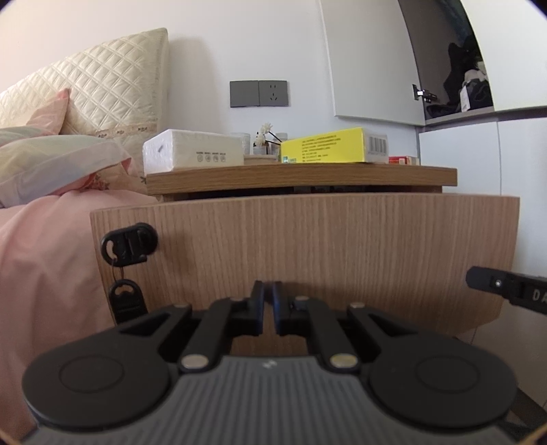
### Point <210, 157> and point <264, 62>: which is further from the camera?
Point <264, 62>

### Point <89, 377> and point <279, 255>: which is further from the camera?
Point <279, 255>

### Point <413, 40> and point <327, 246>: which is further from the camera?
Point <413, 40>

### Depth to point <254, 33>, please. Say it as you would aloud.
Sixty-four centimetres

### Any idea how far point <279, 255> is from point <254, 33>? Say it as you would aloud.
Eighty-one centimetres

